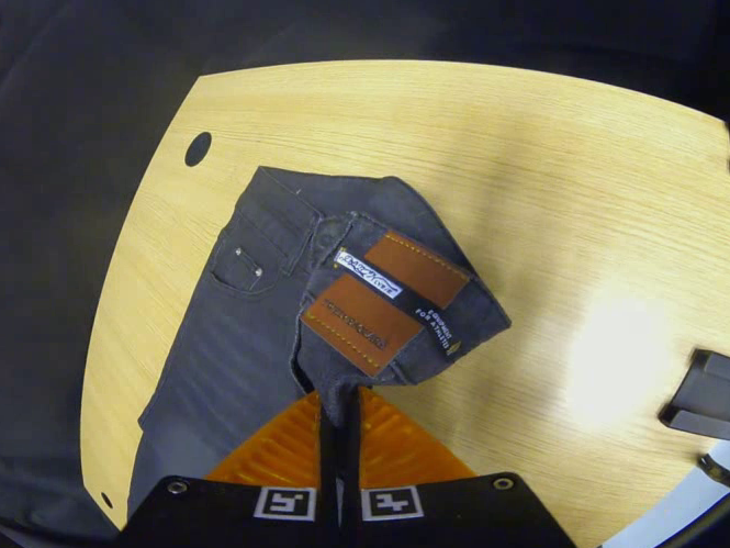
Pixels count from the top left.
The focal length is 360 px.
<question>Point to the light wooden table, then give the depth in millimeters. If something is missing from the image, reply "null".</question>
<answer>506,138, 188 mm</answer>
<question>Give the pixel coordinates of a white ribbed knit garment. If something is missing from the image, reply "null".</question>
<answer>null</answer>
